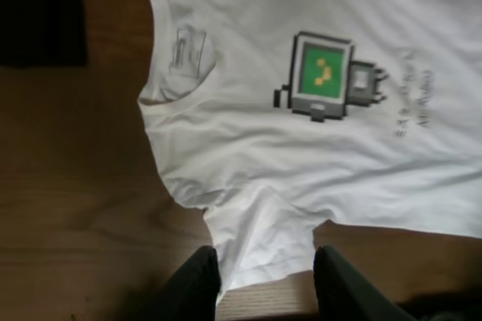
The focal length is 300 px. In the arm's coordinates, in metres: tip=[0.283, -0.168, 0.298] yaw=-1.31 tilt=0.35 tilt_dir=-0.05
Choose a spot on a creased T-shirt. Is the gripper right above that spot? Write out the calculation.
Creased T-shirt: pixel (352, 105)
Spot straight below the gripper: (239, 151)
Error right in the picture ~ 0.148 m
Error up in the picture ~ 0.061 m
Picture right, in the arm's axes = (cos(yaw), sin(yaw)) = (cos(-1.31), sin(-1.31)) = (0.258, -0.966)
Picture up, in the arm's axes = (-sin(yaw), cos(yaw)) = (0.966, 0.258)
Move = error right * picture right + error up * picture up = 0.148 * (0.258, -0.966) + 0.061 * (0.966, 0.258) = (0.097, -0.127) m
Goal = tip + move = (0.283, -0.168) + (0.097, -0.127) = (0.380, -0.295) m
Length of the move = sqrt(0.097**2 + (-0.127)**2) = 0.160 m
Lined up (within 0.02 m)? 0.160 >= 0.02, so no
